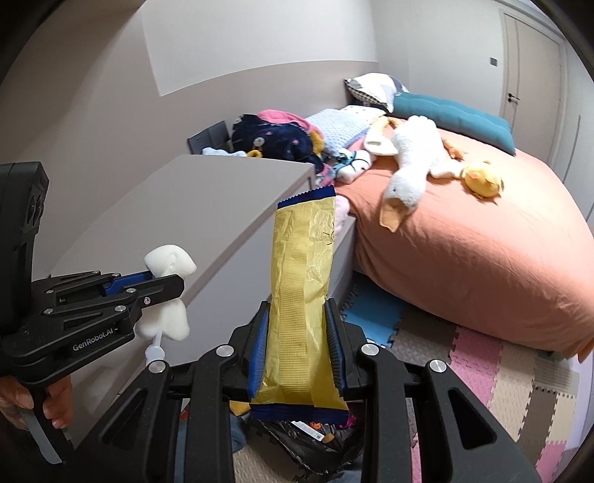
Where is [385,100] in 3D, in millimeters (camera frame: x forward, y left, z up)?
(1358, -659, 1137)

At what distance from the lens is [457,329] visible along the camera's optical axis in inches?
31.89

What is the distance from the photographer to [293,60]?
0.867 m

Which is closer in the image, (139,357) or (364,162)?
(139,357)

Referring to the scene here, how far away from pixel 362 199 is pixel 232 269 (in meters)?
0.605

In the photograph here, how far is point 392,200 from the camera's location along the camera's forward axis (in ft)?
2.232

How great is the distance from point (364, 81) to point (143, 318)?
195.6 cm

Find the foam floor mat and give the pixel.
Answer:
(483, 372)

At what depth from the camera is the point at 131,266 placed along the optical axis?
0.293 metres

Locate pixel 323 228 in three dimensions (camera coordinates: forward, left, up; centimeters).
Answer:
(14.2, -1.6, 1.4)

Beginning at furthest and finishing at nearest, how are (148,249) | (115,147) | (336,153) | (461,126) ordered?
(461,126) → (336,153) → (115,147) → (148,249)

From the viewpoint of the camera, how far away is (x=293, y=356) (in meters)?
0.090

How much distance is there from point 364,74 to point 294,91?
1.047 m

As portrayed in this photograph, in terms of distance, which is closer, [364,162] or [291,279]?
[291,279]

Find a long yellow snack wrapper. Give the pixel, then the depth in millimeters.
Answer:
(303, 282), 115 millimeters

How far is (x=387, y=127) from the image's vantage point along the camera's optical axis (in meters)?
1.289

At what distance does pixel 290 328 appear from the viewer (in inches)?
3.94

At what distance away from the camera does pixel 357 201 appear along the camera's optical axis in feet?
2.564

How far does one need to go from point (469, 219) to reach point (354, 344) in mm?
843

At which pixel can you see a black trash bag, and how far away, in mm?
(316,442), 595 mm
